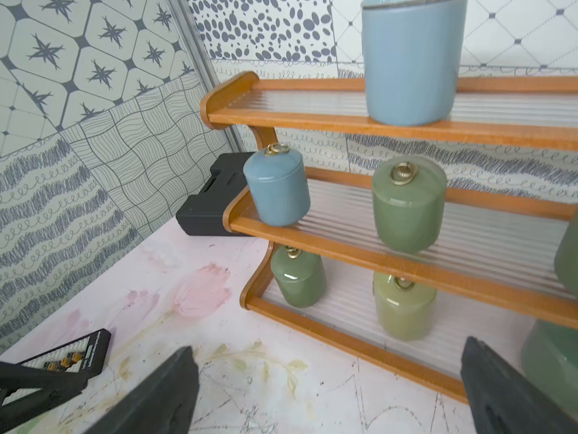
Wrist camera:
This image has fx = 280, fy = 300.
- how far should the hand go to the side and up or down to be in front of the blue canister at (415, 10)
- Right 5.7 centimeters, up 11.2 centimeters
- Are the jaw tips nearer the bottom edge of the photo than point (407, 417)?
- No
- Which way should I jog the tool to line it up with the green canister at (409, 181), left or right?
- Right
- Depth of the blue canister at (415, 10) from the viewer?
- Around 18.4 centimeters
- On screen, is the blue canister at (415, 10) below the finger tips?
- No
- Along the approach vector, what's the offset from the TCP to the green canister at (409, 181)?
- Around 18.5 centimeters
